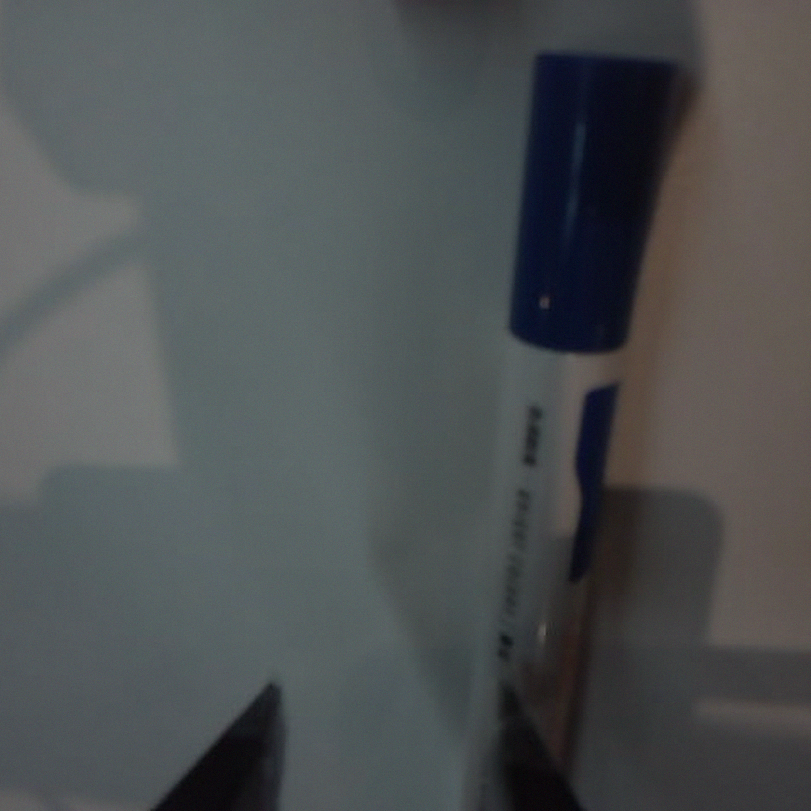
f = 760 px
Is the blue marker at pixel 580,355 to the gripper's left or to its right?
Right

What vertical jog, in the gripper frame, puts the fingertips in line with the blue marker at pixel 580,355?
4 centimeters up

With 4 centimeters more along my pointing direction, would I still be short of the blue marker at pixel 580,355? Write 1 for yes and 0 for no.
0

